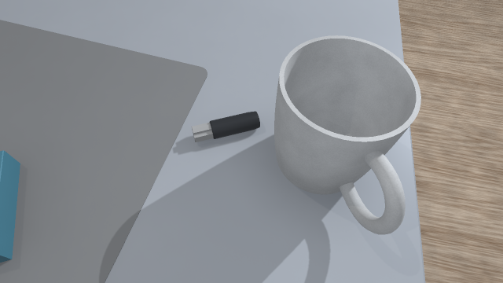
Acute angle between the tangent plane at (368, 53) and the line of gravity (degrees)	0
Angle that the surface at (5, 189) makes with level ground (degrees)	90
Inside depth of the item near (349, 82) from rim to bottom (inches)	3.1
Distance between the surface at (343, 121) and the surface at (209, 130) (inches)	4.3
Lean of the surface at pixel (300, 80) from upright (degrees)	3
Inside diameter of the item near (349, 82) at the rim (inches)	3.0
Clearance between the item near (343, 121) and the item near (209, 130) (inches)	0.6
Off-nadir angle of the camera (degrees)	32
